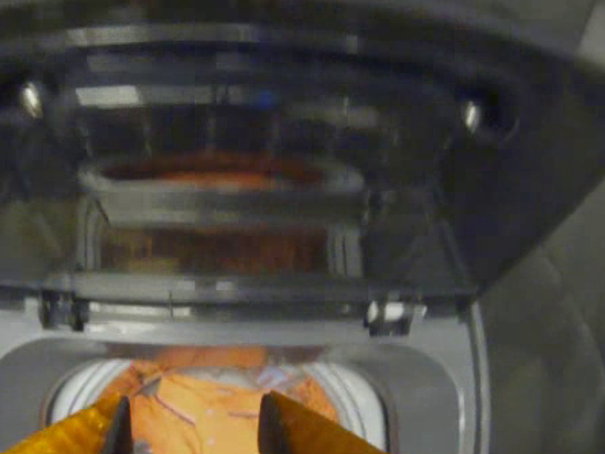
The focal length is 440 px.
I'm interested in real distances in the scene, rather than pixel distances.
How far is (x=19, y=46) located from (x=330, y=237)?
16.5cm

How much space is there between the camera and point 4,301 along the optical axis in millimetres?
222

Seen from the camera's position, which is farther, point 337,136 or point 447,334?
point 447,334

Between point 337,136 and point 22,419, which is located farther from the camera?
point 22,419

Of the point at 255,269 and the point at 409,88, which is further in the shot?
the point at 255,269

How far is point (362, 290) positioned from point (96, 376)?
0.186 metres

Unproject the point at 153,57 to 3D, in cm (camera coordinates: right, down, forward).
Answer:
(-4.3, -6.0, 11.9)

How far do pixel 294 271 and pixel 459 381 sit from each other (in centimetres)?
14.5

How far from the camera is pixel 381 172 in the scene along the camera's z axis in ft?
0.580

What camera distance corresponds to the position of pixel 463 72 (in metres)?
0.136

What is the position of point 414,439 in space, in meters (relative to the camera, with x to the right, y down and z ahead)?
(0.088, 0.168, 0.267)

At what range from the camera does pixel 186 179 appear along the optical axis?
6.58 inches

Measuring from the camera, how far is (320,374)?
0.293 m

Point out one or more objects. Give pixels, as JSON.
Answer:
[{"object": "crumpled orange cloth garment", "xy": [202, 435]}]

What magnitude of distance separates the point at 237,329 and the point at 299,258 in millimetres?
71

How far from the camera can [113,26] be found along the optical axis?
0.351 ft

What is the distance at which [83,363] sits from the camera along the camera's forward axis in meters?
0.250

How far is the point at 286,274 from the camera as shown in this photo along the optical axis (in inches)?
9.39
